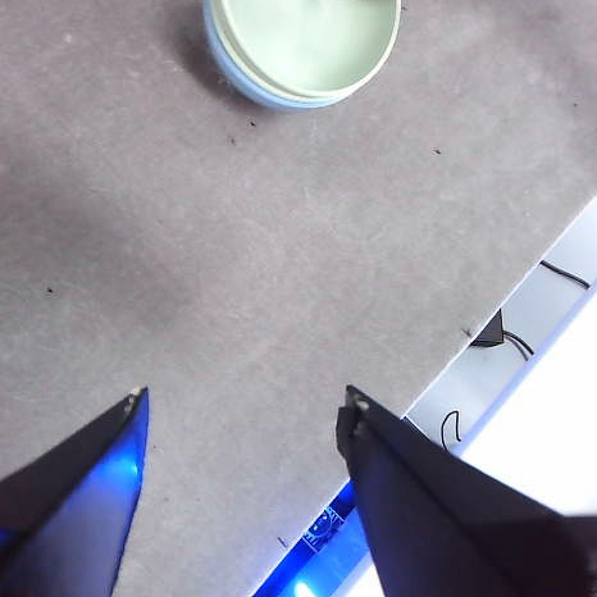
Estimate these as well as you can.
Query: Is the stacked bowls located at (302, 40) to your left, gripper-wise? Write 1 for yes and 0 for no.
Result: 0
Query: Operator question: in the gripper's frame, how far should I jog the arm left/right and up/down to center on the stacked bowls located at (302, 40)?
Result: 4.4 centimeters right / 9.5 centimeters up.
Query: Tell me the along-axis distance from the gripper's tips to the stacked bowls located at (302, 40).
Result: 37.6 centimeters forward.
